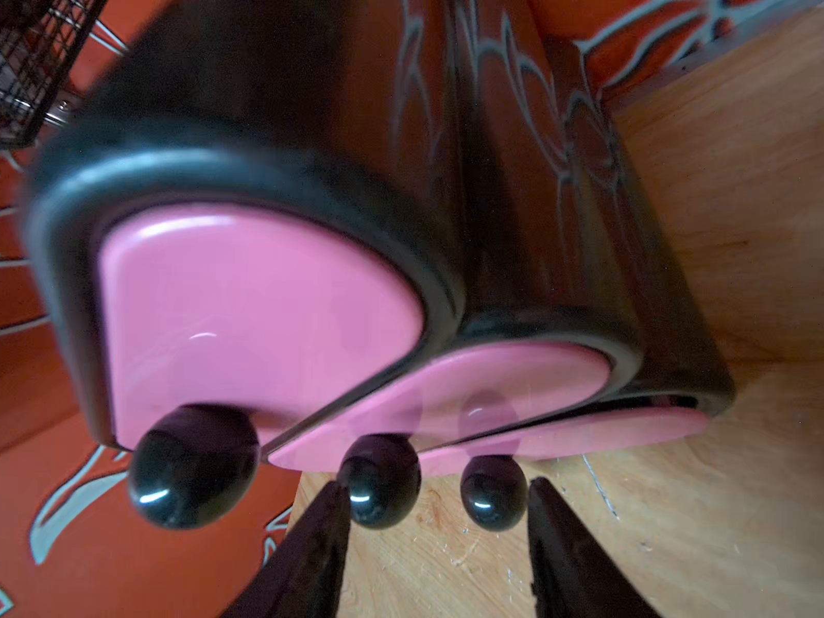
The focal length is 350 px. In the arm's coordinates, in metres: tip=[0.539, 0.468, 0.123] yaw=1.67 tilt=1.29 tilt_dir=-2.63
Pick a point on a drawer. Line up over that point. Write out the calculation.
Drawer: at (251, 310)
Spot straight below the gripper: (626, 522)
Offset right in the picture ≈ 0.028 m (as if seen from straight overhead; perspective puts the point's pixel left of the landing spot)
Offset up in the picture ≈ 0.019 m
Picture right, in the arm's axes = (cos(yaw), sin(yaw)) = (cos(1.67), sin(1.67)) = (-0.099, 0.995)
Picture up, in the arm's axes = (-sin(yaw), cos(yaw)) = (-0.995, -0.099)
Move = offset right × picture right + offset up × picture up = 0.028 × (-0.099, 0.995) + 0.019 × (-0.995, -0.099) = (-0.022, 0.026) m
Target = tip + move = (0.539, 0.468) + (-0.022, 0.026) = (0.517, 0.494) m
Distance to move = √((-0.022)² + 0.026²) = 0.034 m
Lined up before the move (within 0.02 m)? 0.034 ≥ 0.02, so no
